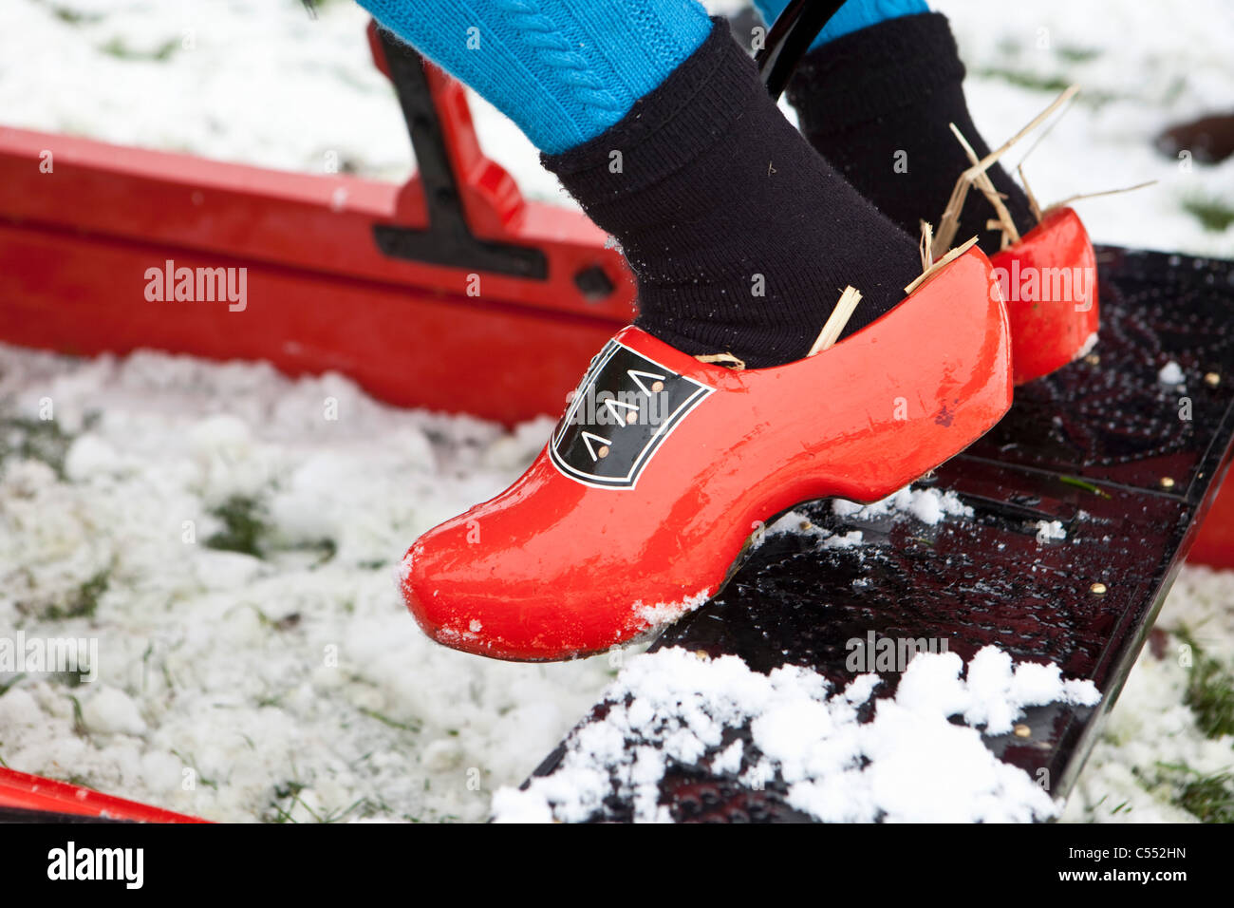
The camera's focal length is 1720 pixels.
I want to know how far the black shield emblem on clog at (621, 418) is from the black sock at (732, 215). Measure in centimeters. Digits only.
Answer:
9.0
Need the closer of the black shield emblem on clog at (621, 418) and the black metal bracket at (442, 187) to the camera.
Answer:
black shield emblem on clog
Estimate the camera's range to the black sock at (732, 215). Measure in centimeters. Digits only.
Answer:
67.2
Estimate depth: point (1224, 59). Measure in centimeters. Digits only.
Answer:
142.9
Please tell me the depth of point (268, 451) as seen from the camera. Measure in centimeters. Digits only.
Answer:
99.8
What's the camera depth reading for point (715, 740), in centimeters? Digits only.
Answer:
62.8
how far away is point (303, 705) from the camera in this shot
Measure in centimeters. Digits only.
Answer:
79.6
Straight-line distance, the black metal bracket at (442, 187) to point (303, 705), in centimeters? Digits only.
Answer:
32.8
